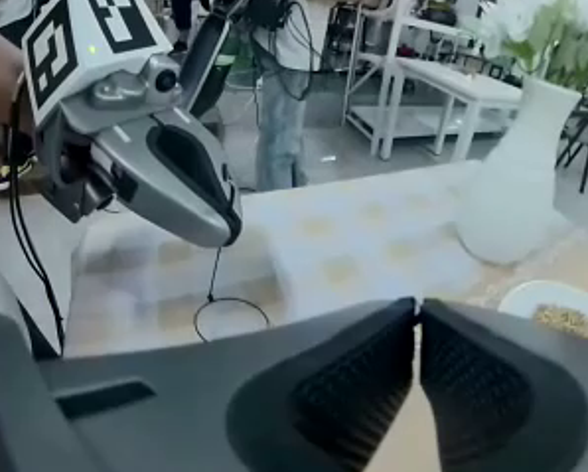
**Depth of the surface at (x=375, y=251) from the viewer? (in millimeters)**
The depth is 315mm.

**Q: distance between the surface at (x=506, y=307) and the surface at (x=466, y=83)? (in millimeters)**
roughly 1411mm

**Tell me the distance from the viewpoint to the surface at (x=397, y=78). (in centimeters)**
Roughly 164.8cm from the viewpoint.

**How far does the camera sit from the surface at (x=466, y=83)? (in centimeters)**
The depth is 117.2cm.

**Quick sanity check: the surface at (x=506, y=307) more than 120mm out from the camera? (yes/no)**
yes

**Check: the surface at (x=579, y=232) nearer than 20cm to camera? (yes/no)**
no

